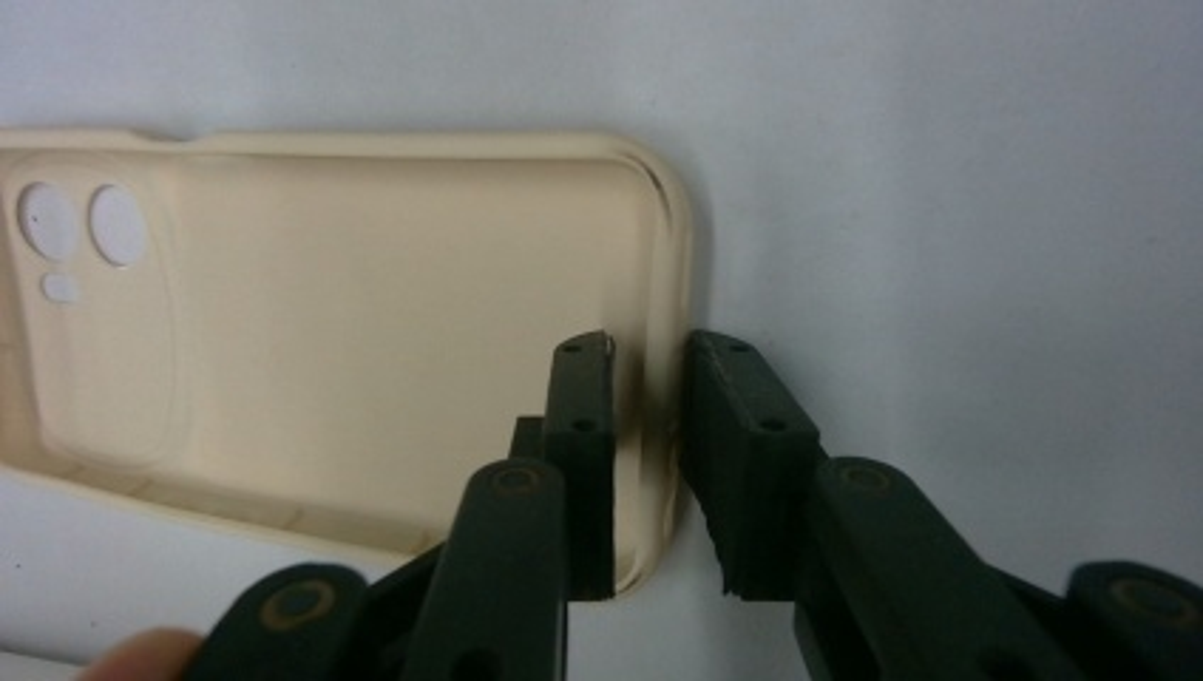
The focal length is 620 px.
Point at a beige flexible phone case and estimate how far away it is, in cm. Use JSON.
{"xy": [293, 302], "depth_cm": 12.8}
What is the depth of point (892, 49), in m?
0.090
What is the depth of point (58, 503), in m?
0.165
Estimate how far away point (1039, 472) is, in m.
0.096
